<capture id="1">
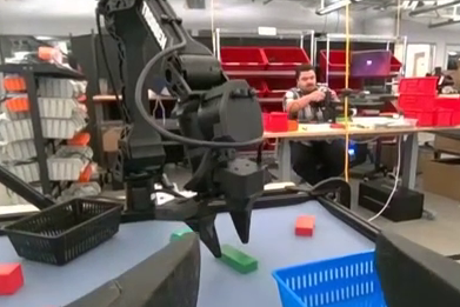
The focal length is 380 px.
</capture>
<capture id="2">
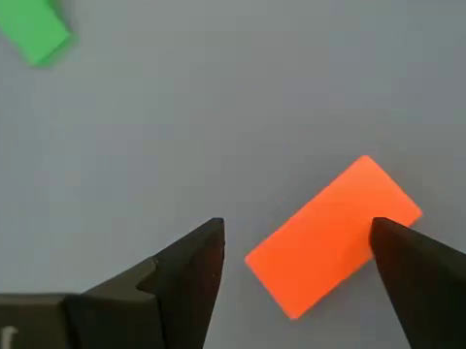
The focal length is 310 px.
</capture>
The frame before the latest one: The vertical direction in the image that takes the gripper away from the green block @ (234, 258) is up.
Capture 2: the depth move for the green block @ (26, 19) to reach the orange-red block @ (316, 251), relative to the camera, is closer
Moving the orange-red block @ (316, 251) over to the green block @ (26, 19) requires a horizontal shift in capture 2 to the left.
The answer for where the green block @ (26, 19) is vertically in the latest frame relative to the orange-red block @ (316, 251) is up.
